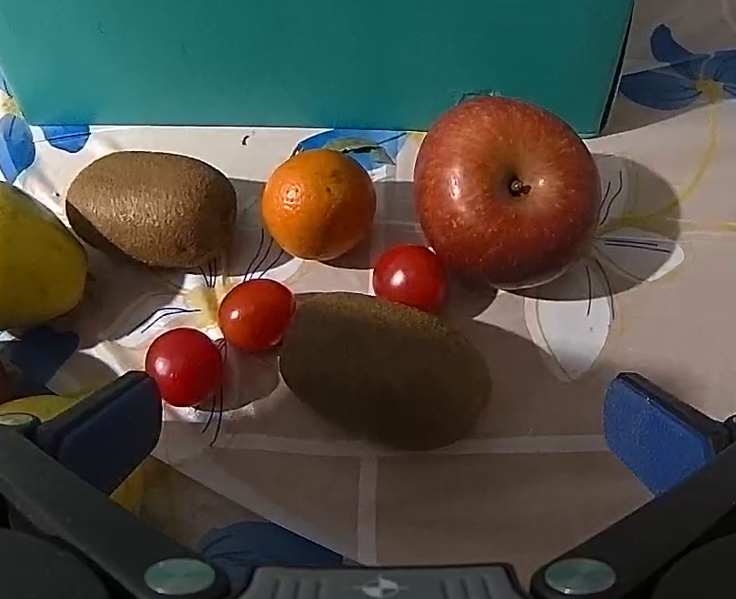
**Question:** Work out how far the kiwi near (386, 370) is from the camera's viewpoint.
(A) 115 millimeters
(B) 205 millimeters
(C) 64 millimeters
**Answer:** (B)

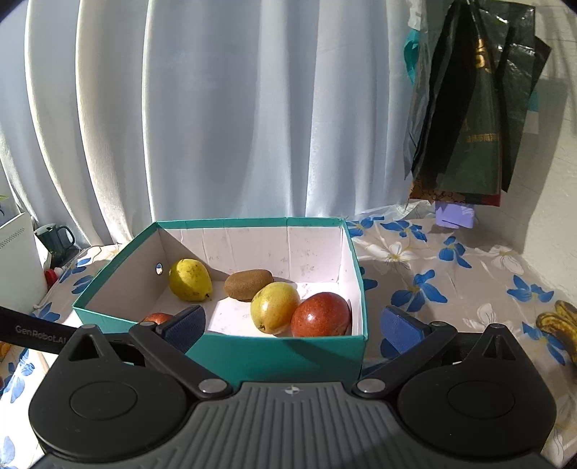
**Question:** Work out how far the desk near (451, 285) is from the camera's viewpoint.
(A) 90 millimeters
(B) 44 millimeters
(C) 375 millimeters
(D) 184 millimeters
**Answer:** (C)

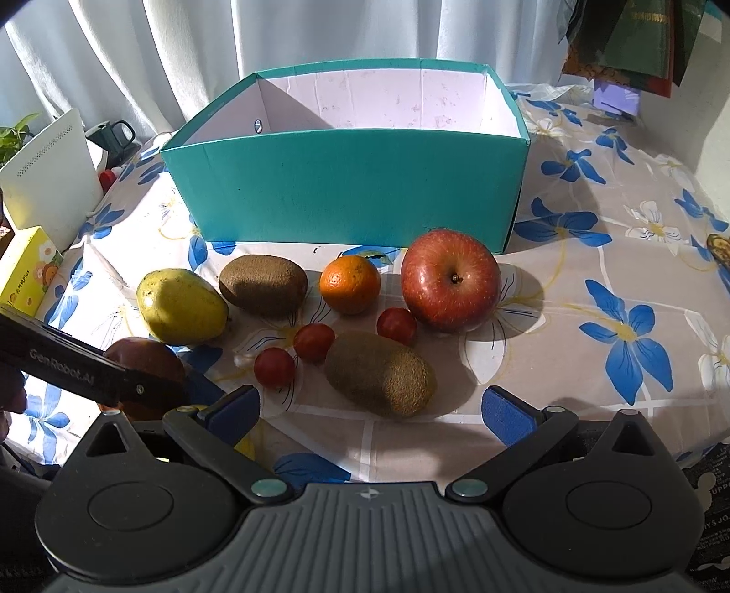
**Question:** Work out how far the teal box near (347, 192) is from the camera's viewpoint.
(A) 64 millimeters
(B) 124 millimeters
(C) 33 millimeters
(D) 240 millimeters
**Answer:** (D)

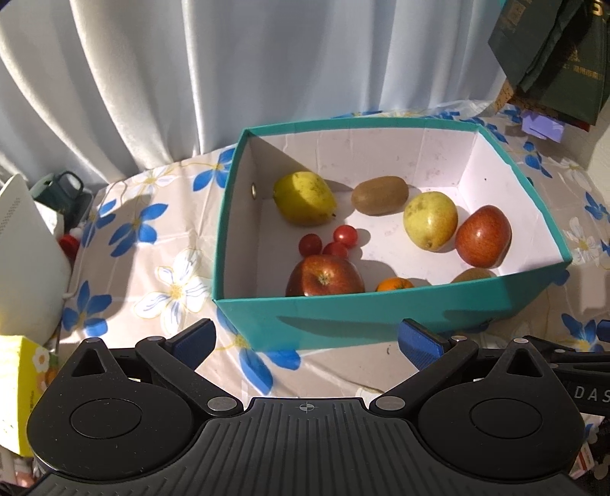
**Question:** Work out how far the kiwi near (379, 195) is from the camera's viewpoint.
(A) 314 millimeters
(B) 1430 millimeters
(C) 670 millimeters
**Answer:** (A)

